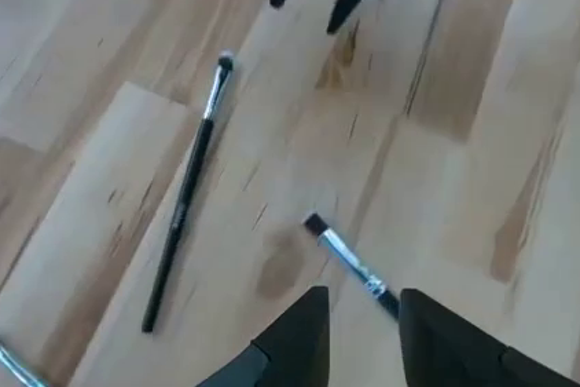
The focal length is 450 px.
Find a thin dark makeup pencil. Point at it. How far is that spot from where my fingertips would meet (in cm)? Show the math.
Where the fingertips would meet: pixel (373, 311), depth ≈ 11.0 cm
Thin dark makeup pencil: pixel (226, 62), depth ≈ 22.8 cm
Ahead = object depth - fingertip depth = 22.8 - 11.0 = 11.8 cm
Right of the fingertips ≈ -6.4 cm
Down from the fingertips ≈ -10.7 cm
Straight-line distance = sqrt(ahead^2 + right^2 + down^2) = sqrt(11.8^2 + (-6.4)^2 + (-10.7)^2) = 17.2 cm
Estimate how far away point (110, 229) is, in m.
0.20
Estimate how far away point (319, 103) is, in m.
0.23
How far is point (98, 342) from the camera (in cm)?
19.4
